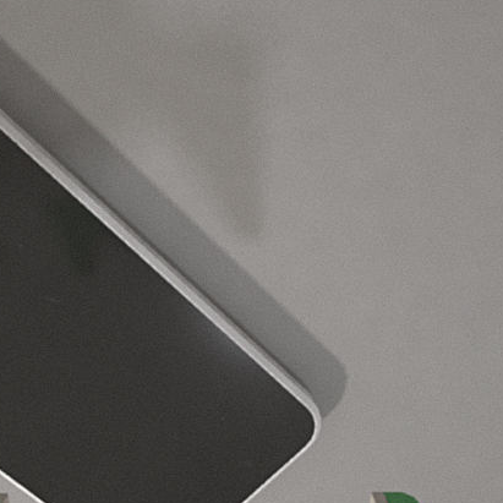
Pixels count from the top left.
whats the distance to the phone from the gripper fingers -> 70 mm.
